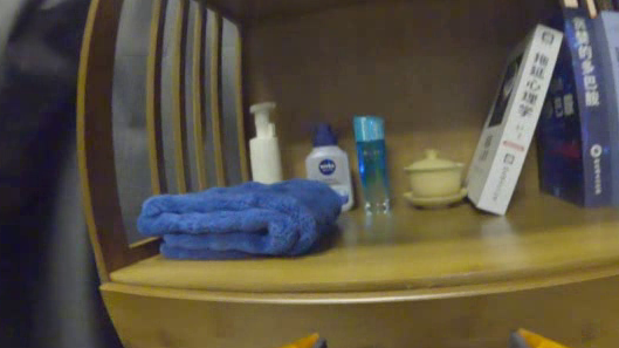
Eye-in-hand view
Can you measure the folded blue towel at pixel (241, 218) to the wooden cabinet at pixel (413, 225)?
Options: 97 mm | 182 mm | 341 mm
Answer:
182 mm
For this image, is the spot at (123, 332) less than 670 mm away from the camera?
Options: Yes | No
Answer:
Yes
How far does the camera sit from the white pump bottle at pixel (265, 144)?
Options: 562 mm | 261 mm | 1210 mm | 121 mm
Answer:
562 mm
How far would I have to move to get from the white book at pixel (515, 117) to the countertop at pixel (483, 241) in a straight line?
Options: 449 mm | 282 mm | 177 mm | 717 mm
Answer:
177 mm
